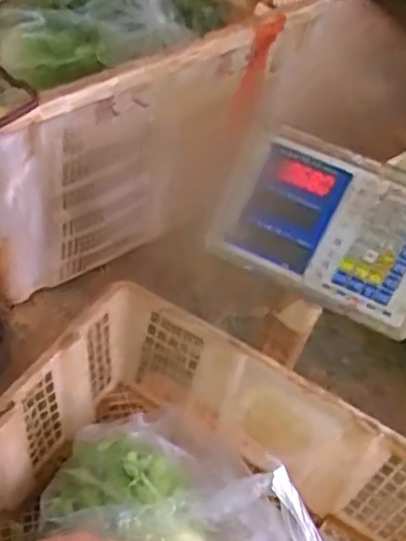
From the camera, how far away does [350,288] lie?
27.90 inches

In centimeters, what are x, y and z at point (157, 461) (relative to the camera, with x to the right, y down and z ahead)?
(-4.8, 20.8, 67.3)

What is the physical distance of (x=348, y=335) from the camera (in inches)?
42.54

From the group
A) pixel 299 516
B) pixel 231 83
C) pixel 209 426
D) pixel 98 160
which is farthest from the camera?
pixel 231 83

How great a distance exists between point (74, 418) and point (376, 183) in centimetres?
42.3

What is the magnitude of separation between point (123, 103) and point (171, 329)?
1.047ft

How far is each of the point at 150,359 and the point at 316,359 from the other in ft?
1.296

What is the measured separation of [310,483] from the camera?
73.8cm

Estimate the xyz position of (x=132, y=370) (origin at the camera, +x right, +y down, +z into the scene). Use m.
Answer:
(-0.091, 0.129, 0.814)

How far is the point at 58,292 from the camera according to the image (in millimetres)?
1049

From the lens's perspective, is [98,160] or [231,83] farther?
[231,83]

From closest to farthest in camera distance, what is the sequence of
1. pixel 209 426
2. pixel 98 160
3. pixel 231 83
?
1. pixel 209 426
2. pixel 98 160
3. pixel 231 83

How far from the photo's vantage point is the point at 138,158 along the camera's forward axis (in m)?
1.046

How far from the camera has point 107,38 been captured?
99.5 cm

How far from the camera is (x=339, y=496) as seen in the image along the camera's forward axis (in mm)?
720

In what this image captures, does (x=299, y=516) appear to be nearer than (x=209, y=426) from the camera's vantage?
Yes

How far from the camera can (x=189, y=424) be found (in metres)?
0.801

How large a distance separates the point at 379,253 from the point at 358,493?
0.265 meters

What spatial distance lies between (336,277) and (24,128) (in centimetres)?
39.9

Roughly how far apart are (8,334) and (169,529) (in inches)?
21.21

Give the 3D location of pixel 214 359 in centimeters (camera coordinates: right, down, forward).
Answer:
(1.3, 10.7, 75.4)

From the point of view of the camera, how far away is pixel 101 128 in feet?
2.990
